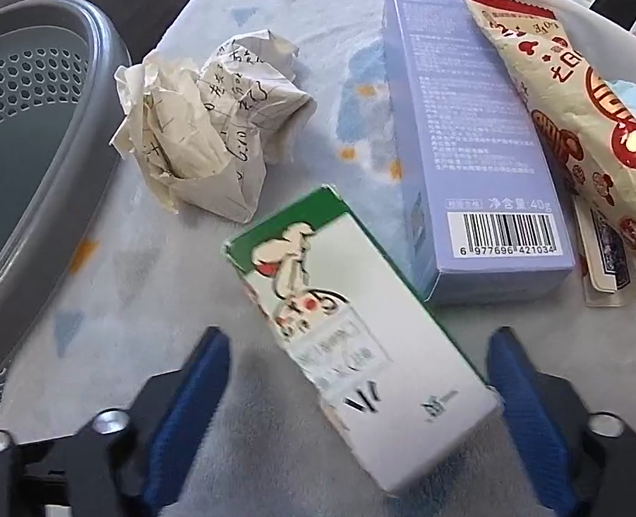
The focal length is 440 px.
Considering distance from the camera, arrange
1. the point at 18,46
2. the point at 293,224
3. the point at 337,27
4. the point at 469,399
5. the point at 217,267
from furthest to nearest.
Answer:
the point at 18,46 → the point at 337,27 → the point at 217,267 → the point at 293,224 → the point at 469,399

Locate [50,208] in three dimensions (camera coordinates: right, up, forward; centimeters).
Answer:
(-9.7, 1.7, 13.5)

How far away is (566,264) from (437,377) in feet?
0.17

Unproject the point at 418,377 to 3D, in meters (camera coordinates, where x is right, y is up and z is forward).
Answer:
(0.024, -0.029, 0.102)

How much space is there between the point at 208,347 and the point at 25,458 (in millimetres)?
54

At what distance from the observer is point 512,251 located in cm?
11.2

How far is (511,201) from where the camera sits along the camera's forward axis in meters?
0.12

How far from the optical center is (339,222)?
118mm

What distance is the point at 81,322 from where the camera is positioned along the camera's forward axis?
0.14m

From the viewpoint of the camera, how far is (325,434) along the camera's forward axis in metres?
0.12

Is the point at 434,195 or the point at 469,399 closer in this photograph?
the point at 469,399

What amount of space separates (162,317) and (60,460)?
0.07 meters

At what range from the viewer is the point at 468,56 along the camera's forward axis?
5.66 inches

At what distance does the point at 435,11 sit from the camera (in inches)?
6.12

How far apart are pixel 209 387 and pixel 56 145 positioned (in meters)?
0.32

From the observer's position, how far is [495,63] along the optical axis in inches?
5.63

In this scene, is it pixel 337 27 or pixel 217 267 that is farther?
pixel 337 27

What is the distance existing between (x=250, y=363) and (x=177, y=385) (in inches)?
1.75

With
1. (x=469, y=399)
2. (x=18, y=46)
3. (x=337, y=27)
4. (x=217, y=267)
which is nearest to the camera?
(x=469, y=399)

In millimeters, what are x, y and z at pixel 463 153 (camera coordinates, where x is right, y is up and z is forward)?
(44, 32, 125)

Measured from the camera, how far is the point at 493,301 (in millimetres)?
130

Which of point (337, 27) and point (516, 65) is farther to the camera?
point (337, 27)

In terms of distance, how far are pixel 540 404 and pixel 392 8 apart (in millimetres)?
163
